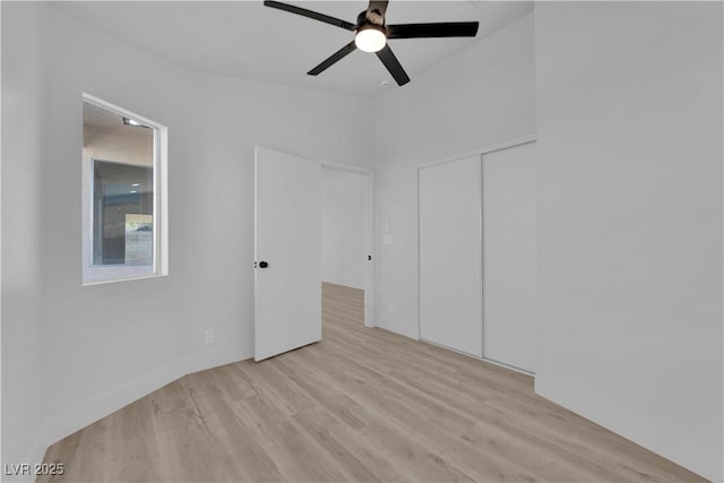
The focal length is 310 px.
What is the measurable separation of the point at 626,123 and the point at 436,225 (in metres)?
1.89

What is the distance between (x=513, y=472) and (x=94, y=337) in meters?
2.77

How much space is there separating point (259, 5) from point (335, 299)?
4.75m

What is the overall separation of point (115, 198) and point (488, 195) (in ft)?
10.6

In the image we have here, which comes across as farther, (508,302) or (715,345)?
(508,302)

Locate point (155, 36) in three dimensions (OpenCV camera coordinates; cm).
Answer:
(-161, -160, 242)

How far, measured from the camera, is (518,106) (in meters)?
2.75

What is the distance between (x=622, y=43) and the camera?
188 cm

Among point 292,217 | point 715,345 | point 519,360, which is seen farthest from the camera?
point 292,217

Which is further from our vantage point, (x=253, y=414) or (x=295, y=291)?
(x=295, y=291)

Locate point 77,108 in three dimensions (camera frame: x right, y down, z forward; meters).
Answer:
(-1.93, -0.90, 2.10)

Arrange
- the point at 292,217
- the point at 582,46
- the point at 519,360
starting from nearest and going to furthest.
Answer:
the point at 582,46, the point at 519,360, the point at 292,217

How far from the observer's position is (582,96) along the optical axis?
2086 millimetres

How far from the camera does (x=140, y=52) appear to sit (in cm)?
251

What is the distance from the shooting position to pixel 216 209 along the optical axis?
299 cm

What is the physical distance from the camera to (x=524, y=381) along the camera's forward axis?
8.61 ft

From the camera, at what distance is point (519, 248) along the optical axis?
9.20 feet

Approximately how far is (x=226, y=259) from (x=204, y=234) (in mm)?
318

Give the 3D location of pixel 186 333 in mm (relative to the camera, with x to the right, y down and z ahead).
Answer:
(-1602, 834, 2820)

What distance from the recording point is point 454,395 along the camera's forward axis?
7.89 feet

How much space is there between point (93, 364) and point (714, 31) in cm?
414

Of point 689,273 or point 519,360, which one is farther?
point 519,360

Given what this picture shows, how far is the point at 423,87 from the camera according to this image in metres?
3.59
